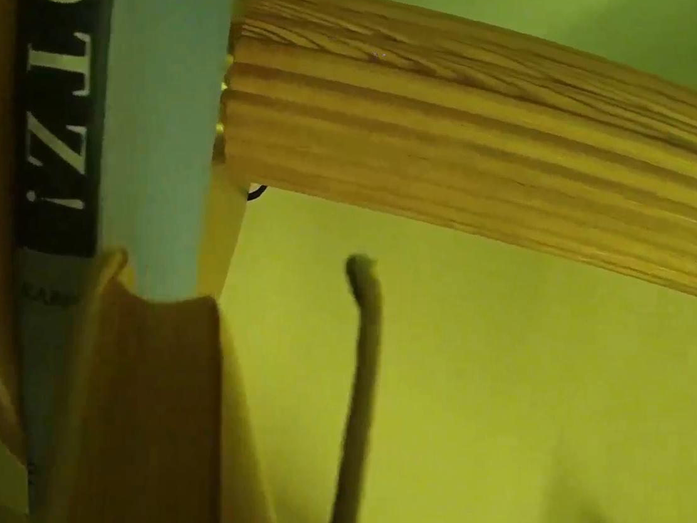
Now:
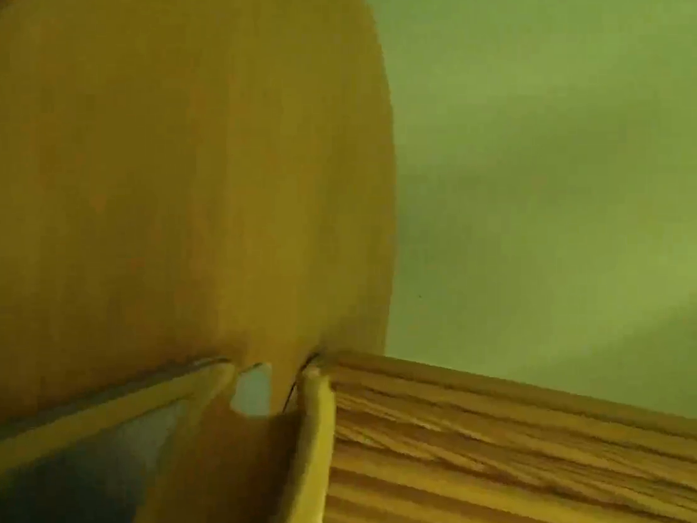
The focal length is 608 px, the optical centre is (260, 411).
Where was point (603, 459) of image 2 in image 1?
[508, 60]
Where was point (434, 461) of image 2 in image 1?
[367, 59]
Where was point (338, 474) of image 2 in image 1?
[273, 72]
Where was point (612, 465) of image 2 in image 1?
[515, 65]
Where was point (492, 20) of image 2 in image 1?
out of view
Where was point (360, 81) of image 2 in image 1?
out of view
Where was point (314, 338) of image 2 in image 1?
out of view
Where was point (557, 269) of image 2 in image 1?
out of view
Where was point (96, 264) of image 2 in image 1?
out of view
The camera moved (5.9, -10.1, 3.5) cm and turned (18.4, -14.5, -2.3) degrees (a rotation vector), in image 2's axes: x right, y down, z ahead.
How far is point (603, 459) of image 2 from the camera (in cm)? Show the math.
In image 1: (508, 60)
Lens distortion: too large to triangulate
Depth ≈ 26.1 cm
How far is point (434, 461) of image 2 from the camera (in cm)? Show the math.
In image 1: (367, 59)
Lens distortion: too large to triangulate
Depth ≈ 28.4 cm
